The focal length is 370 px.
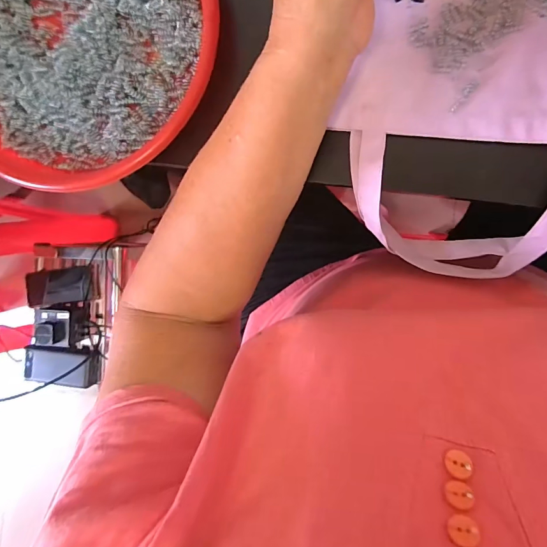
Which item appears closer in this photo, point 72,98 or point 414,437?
point 414,437

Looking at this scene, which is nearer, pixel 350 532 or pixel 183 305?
pixel 350 532

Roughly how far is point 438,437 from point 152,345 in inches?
7.31

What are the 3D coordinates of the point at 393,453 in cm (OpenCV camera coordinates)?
(5.8, 8.3, 18.5)

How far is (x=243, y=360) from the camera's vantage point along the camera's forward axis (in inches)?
9.61

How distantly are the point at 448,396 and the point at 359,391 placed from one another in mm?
47

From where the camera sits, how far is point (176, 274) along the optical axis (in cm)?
26.7

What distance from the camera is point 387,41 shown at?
0.240m

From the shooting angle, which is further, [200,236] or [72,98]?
[72,98]

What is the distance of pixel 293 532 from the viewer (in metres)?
0.166

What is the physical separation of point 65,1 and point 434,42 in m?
0.298

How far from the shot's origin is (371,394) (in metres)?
0.201

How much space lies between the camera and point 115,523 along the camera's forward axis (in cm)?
18.1

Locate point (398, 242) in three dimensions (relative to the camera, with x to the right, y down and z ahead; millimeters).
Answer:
(103, -27, 294)

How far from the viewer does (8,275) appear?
1327mm

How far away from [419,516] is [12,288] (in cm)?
151.0

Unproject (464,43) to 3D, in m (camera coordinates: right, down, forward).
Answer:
(0.135, -0.162, 0.230)

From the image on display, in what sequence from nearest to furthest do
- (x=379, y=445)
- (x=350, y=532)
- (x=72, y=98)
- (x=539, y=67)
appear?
(x=350, y=532) → (x=379, y=445) → (x=539, y=67) → (x=72, y=98)

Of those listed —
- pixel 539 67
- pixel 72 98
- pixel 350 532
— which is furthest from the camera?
pixel 72 98

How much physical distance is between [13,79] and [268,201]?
24.1 centimetres

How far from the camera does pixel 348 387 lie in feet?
0.668

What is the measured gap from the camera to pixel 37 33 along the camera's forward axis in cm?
30.0

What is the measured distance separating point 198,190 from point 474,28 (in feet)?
0.731
